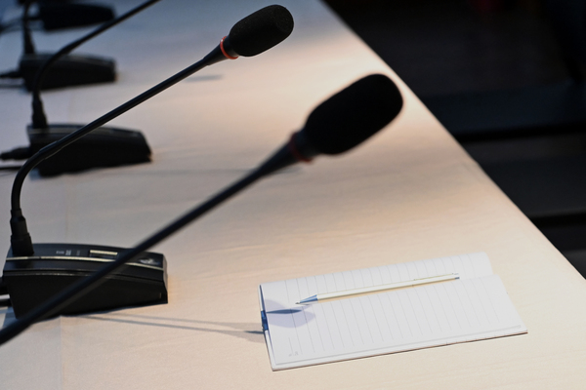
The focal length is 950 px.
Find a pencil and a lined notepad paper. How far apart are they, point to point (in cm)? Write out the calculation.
Pencil: pixel (377, 289), depth ≈ 79.6 cm
Lined notepad paper: pixel (386, 312), depth ≈ 77.0 cm
Difference across the image ≈ 1.7 cm
Depth difference = 79.6 - 77.0 = 2.6 cm
Total distance = √(difference across the image² + depth difference²) = √(1.7² + 2.6²) = 3.1 cm
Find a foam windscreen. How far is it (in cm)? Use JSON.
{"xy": [353, 114], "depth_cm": 58.2}
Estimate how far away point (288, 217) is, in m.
0.960
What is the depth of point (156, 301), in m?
0.824
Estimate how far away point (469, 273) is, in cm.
80.6
